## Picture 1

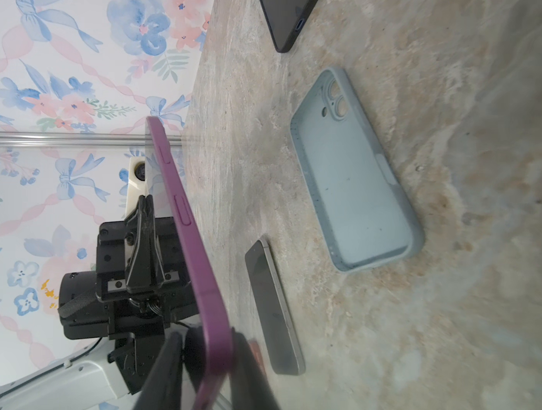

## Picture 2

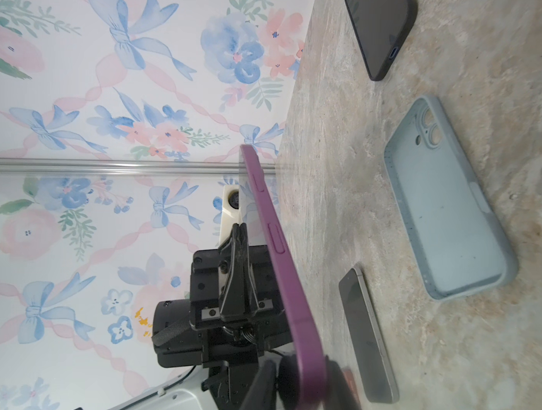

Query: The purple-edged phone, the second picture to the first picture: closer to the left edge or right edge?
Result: Left edge
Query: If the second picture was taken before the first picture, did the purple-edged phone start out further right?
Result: Yes
